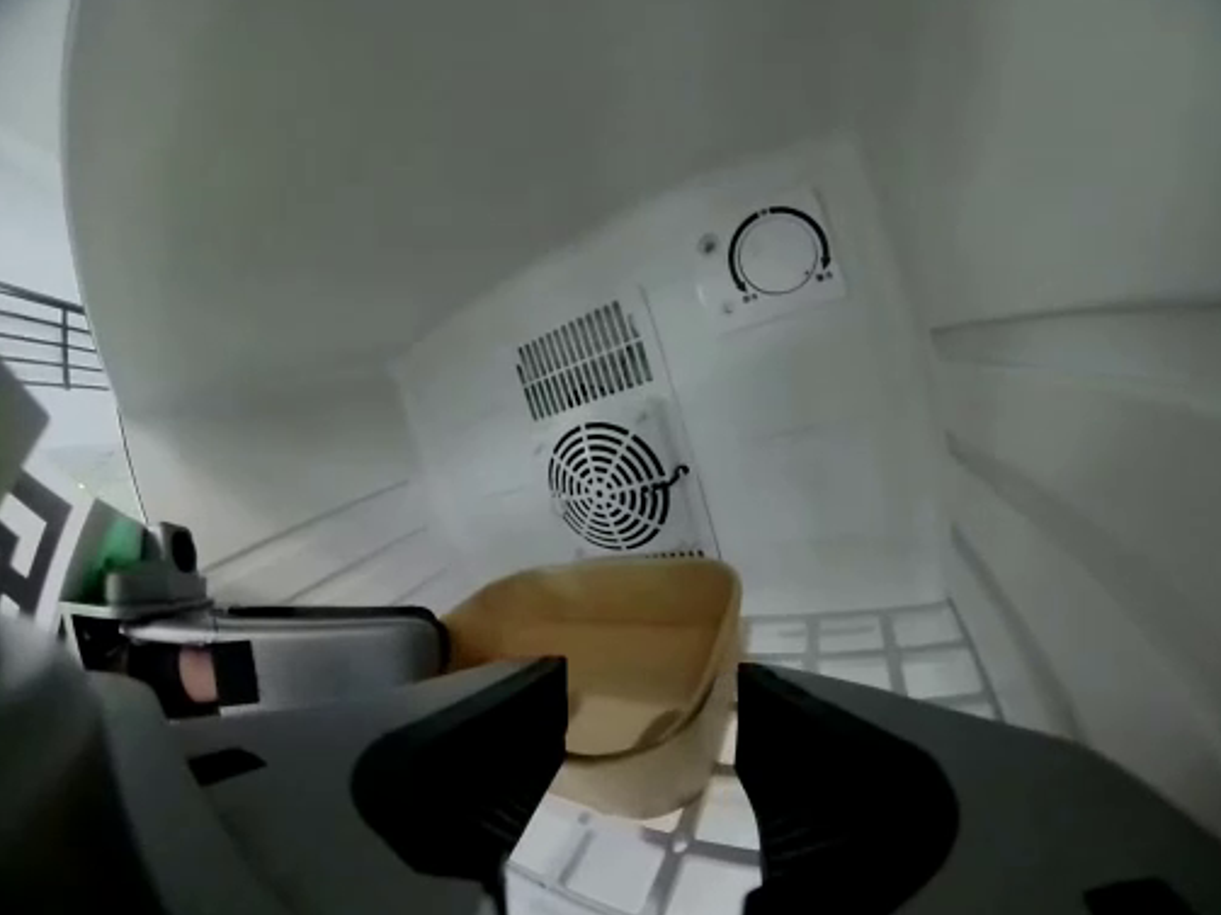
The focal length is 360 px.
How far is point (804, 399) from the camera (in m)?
0.161
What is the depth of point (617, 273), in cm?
17.5
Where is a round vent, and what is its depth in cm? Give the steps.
Pixel: (610, 481)
Opposite edges: (561, 438), (656, 532)
Span in pixels = √((656 − 561)² + (532 − 438)²) = 134 px
Real span ≈ 7.7 cm
Distance from the camera = focal length × real span ÷ span in pixels = 360 × 7.7 ÷ 134 = 20.7 cm
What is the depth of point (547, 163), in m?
0.110
